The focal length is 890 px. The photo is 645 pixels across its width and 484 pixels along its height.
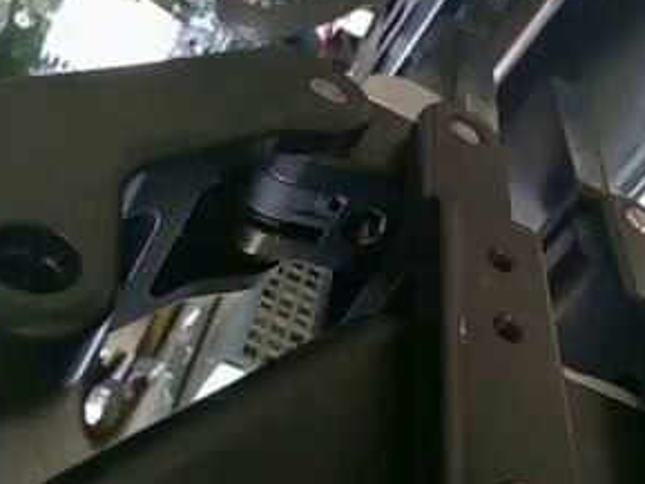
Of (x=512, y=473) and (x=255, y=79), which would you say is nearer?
(x=512, y=473)

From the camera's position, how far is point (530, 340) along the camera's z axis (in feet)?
0.283

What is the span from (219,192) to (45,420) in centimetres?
4.2

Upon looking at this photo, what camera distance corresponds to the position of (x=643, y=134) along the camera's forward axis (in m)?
0.233

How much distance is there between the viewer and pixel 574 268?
0.126 metres

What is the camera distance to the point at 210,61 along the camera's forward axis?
0.109 meters

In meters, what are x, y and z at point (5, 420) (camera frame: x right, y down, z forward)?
(-0.024, 0.013, 0.076)

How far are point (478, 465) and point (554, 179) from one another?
0.082 meters

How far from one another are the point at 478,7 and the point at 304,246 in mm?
110

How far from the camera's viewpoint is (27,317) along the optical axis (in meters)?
0.072

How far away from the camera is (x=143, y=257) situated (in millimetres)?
108

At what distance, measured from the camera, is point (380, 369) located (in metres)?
0.086

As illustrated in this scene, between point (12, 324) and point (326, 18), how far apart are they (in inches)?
4.63

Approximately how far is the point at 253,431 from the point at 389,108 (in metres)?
0.065

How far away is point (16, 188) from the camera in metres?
0.081

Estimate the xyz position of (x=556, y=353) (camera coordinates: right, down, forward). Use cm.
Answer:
(2.3, 1.1, 8.6)

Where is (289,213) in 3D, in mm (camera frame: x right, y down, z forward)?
(-4, -4, 116)

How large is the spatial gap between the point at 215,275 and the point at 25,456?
0.049 metres

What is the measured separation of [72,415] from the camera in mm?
77
